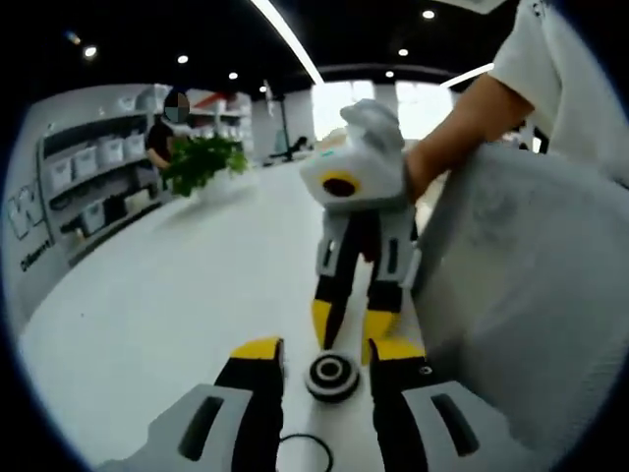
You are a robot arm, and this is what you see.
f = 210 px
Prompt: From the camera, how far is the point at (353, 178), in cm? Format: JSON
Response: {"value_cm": 13.4}

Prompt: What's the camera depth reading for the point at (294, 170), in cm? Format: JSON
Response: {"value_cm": 124.9}

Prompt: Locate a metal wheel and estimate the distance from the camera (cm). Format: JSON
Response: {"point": [331, 376], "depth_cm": 13.3}

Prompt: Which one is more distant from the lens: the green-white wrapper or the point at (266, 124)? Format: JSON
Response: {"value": null}

